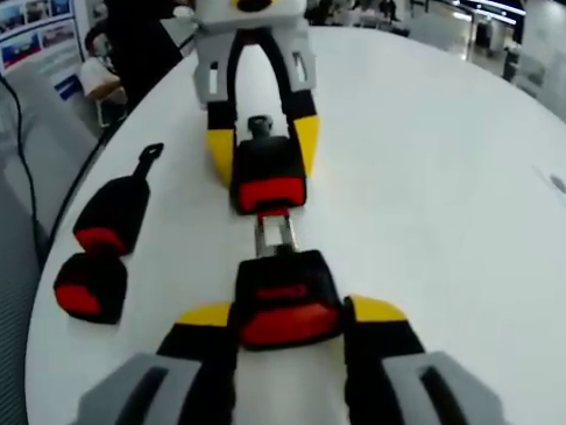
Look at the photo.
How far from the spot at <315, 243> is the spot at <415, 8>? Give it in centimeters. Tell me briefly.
As the crow flies, the spot at <415, 8> to the spot at <315, 243> is 624.3 centimeters.
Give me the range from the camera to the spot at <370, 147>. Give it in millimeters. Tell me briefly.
Relative to the camera, the spot at <370, 147> sits at a depth of 232 millimeters.
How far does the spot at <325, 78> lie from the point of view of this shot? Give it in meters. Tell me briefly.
The distance between the lens and the spot at <325, 78> is 0.394 meters.
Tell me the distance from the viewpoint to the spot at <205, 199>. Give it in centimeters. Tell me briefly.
The spot at <205, 199> appears at a camera distance of 19.2 centimeters.
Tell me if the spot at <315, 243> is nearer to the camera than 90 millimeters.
No.
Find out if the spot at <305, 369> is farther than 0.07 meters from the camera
Yes.
